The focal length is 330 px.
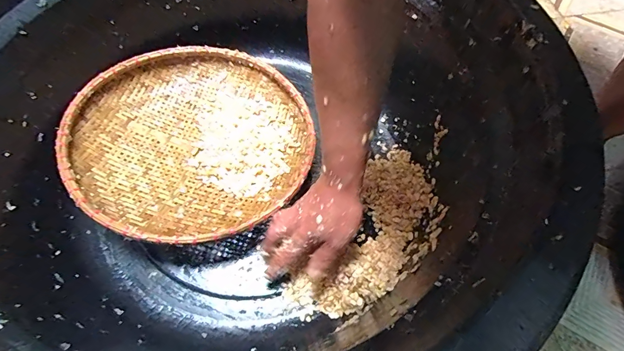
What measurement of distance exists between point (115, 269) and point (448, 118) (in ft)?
1.678

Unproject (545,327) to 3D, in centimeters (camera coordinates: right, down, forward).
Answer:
(15.0, 9.8, 21.2)

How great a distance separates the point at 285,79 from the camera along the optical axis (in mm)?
570

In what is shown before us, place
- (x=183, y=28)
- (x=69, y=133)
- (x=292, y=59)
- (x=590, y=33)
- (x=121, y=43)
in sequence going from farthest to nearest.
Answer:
(x=590, y=33)
(x=292, y=59)
(x=183, y=28)
(x=121, y=43)
(x=69, y=133)

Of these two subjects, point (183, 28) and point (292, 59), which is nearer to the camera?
point (183, 28)

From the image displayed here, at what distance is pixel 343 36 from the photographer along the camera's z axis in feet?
0.969

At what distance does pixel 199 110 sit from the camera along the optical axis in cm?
58.5

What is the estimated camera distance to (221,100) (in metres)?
0.597

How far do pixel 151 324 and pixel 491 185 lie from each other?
0.441 m

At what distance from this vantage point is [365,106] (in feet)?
1.090

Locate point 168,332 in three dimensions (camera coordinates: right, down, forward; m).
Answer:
(-0.182, 0.199, 0.417)

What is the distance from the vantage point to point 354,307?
42.3cm

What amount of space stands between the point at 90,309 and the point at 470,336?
1.282ft

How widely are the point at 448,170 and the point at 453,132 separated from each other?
0.175 ft

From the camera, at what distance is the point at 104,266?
1.475 feet

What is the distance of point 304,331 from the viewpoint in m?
0.428

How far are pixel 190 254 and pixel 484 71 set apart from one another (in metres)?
0.470

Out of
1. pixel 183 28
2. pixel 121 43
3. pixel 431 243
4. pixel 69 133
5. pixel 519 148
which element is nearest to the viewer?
pixel 519 148

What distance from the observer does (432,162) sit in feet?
1.647

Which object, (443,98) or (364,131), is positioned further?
(443,98)

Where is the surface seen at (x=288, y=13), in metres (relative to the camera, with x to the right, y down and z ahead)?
(-0.044, -0.298, 0.604)

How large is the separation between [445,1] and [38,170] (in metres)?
0.589
